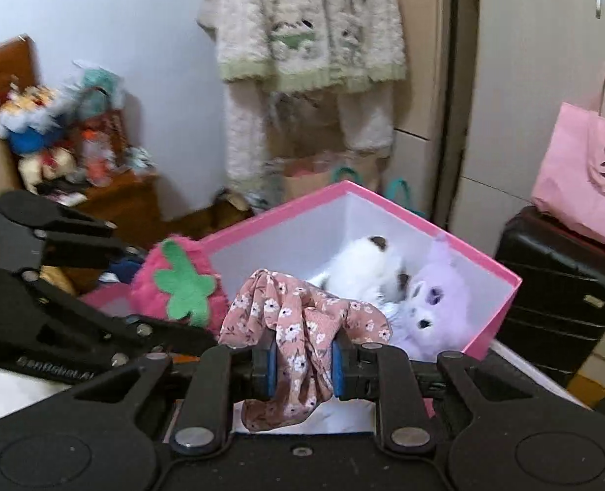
1. Tell me whether the spot at (155, 7) is closer to the camera than the spot at (207, 74). (yes/no)
Yes.
2. Tell me whether the spot at (564, 195) is closer to the camera than the spot at (15, 115). (yes/no)
Yes.
3. Tell me whether the spot at (137, 157) is closer to the camera than the spot at (362, 287). (yes/no)
No.
4. Give the depth of the spot at (316, 134) relative to the camera. I need it in centimeters. Just the number.
143.8
5. What is the true 3D distance from the spot at (15, 115) to the spot at (362, 287) (centimeters)? Just the number.
112.3
